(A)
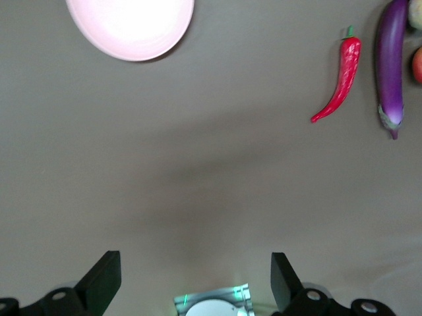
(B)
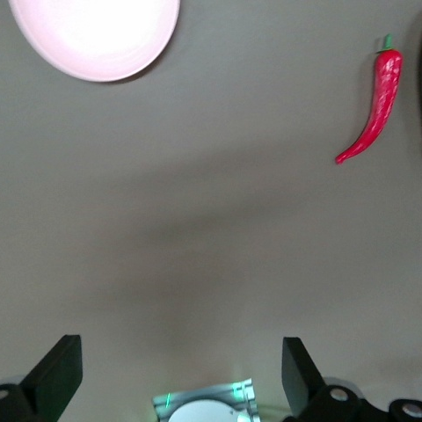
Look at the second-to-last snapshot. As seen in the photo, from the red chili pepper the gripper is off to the left.
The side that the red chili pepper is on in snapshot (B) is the right.
